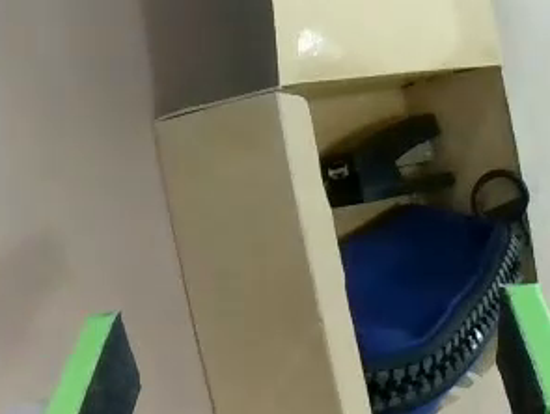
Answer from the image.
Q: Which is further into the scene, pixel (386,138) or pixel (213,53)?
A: pixel (386,138)
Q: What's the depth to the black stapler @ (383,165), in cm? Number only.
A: 42.5
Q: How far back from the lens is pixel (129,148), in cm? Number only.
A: 31.4
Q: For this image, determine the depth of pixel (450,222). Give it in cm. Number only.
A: 42.8
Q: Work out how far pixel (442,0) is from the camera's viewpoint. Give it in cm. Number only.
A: 38.3
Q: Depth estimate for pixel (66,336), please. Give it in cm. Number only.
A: 28.3
